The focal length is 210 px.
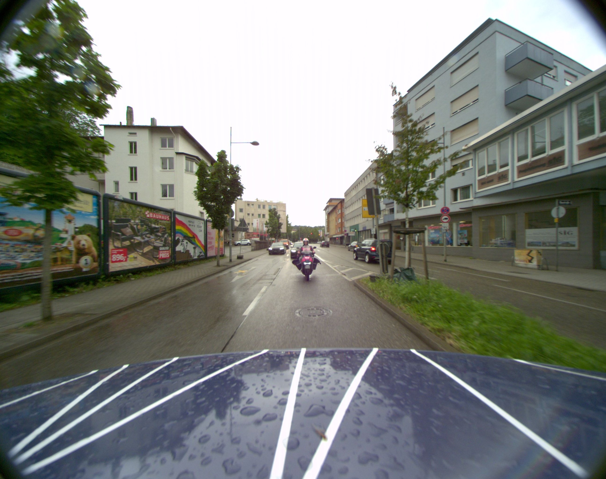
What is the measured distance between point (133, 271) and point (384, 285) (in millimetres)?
9368

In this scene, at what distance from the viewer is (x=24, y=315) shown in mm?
4738

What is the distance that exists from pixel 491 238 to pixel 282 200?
221 ft

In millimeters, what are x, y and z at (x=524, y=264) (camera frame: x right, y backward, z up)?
(12409, -12016, -1277)

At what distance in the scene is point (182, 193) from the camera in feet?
104

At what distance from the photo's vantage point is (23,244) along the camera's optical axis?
512 cm

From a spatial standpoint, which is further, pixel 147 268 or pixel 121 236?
pixel 147 268

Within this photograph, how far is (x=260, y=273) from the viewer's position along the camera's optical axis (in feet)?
37.0

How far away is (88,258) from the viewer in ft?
21.8

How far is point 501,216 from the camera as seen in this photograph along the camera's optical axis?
15.1 m

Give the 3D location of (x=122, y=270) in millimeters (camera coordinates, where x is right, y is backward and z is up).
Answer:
(-6756, -7930, -1071)

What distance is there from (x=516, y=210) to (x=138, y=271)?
72.0 feet

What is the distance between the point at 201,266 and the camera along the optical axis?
44.1ft

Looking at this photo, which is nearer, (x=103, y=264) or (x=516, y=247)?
(x=103, y=264)

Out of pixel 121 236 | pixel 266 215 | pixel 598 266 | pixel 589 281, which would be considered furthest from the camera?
pixel 266 215

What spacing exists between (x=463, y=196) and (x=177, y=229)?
76.1ft

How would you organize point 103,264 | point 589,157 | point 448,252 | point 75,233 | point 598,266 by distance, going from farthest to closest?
point 448,252, point 598,266, point 589,157, point 103,264, point 75,233

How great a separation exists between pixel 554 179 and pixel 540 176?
771 mm

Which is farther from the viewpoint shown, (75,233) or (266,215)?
(266,215)

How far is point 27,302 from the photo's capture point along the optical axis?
5272mm

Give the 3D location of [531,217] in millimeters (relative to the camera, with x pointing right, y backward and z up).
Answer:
(16282, -15243, 1742)

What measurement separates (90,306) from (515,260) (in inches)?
754

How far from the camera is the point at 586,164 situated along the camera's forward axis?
1019 centimetres
